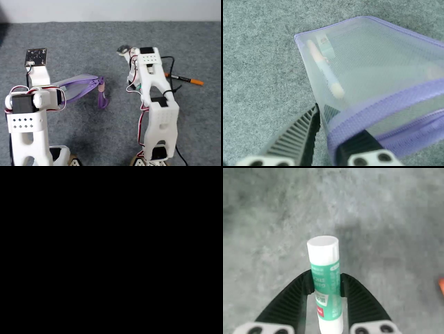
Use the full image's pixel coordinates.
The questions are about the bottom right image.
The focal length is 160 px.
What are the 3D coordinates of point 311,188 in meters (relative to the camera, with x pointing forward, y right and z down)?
(0.111, -0.018, -0.045)

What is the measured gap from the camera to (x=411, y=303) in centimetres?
16.0

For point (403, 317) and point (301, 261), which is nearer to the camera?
point (301, 261)

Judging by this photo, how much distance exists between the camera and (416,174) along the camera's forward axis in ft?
0.34

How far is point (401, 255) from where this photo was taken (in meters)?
0.14

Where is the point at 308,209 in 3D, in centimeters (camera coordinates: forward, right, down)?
(11.9, -2.1, -3.2)

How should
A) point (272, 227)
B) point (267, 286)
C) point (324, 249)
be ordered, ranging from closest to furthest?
1. point (324, 249)
2. point (272, 227)
3. point (267, 286)

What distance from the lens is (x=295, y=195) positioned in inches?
4.50

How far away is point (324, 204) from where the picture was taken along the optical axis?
0.12m

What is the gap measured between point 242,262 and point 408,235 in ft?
0.49

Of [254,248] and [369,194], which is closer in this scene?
[369,194]

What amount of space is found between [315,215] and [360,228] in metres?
0.04

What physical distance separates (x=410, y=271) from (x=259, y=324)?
0.413 feet

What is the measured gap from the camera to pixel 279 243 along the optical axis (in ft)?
0.44

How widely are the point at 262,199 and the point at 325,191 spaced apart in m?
0.05

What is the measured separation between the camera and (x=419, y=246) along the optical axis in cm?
13.0

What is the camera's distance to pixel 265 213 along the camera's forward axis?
0.12 m
